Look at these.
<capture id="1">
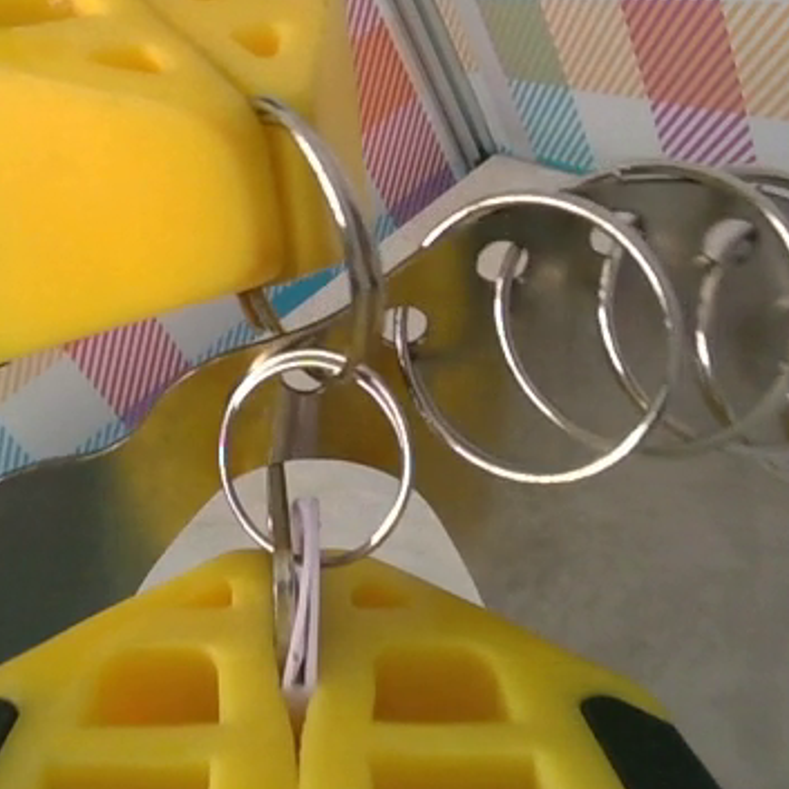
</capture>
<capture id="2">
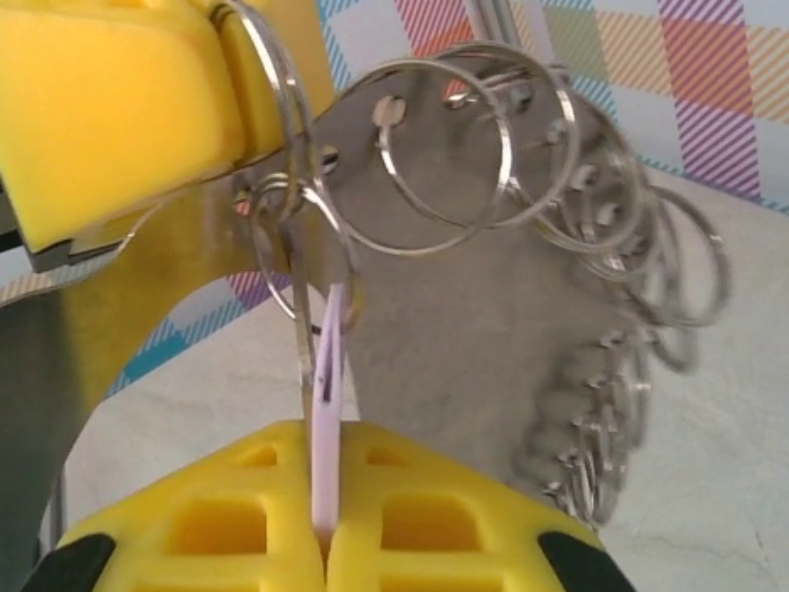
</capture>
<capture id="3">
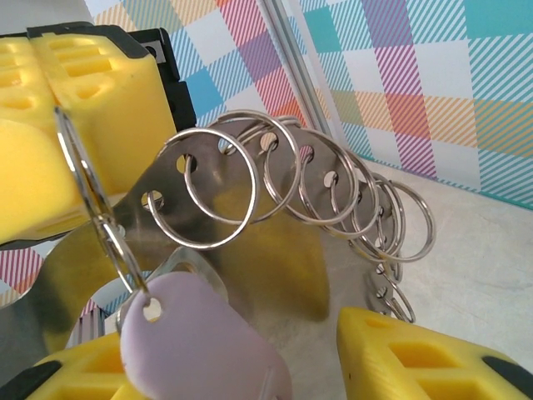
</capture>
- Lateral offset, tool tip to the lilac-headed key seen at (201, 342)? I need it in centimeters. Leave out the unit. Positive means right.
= -1.2
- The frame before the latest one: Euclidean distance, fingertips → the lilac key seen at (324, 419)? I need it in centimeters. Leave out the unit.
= 2.3
